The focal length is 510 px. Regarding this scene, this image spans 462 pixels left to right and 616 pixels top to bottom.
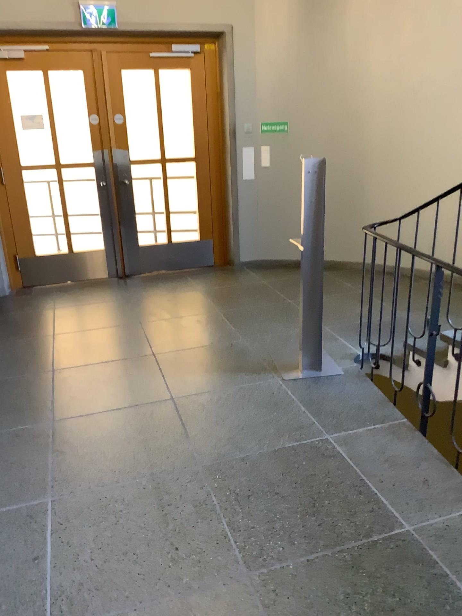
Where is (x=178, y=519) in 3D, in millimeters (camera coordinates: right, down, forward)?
(-216, 909, 2129)

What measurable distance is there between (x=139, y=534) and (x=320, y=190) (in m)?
2.11

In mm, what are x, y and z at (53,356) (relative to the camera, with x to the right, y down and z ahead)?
(-1283, 398, 3711)

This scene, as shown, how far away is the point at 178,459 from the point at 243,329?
1661mm

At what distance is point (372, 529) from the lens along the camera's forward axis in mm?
2041

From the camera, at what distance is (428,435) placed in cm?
259

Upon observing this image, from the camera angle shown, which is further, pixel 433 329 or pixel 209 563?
pixel 433 329

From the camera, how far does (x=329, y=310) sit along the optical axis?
4312 millimetres

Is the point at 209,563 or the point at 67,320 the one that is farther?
the point at 67,320

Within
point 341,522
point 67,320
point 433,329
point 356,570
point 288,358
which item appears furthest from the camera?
point 67,320

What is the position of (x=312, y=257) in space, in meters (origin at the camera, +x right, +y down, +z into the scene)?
(0.51, -0.27, 3.15)

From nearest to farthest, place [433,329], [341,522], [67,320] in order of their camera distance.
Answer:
1. [341,522]
2. [433,329]
3. [67,320]

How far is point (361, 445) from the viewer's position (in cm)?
257

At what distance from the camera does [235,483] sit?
2328mm

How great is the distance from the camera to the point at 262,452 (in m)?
2.55

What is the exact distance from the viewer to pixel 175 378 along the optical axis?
3328mm

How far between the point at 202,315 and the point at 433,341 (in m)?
2.24

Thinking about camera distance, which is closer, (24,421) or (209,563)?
(209,563)

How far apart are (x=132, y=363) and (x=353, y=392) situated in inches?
59.1

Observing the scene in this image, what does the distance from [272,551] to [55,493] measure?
1.00 m

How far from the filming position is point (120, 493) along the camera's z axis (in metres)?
2.28

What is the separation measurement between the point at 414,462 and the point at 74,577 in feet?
5.13

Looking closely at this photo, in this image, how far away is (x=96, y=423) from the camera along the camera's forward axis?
283 centimetres
